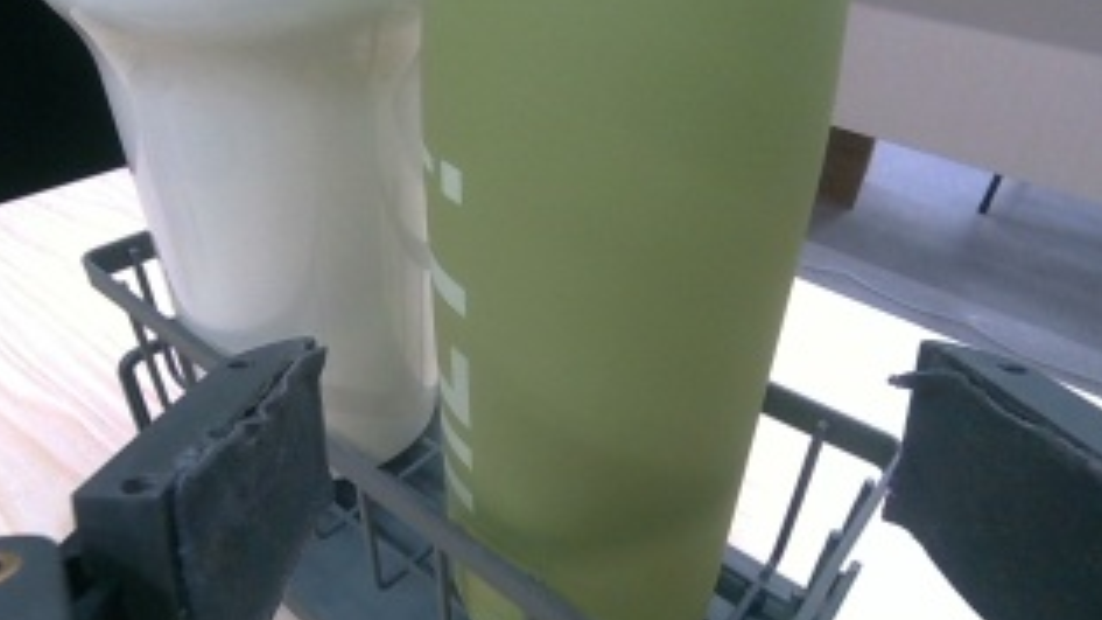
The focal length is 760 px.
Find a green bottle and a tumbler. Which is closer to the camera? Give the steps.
Green bottle: at (624, 257), depth: about 11.4 cm
Tumbler: at (257, 131), depth: about 17.0 cm
Compare the depths: 11.4 < 17.0
Closer: green bottle
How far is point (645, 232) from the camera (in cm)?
11.2
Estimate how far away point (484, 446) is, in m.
0.148
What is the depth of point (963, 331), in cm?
158.1
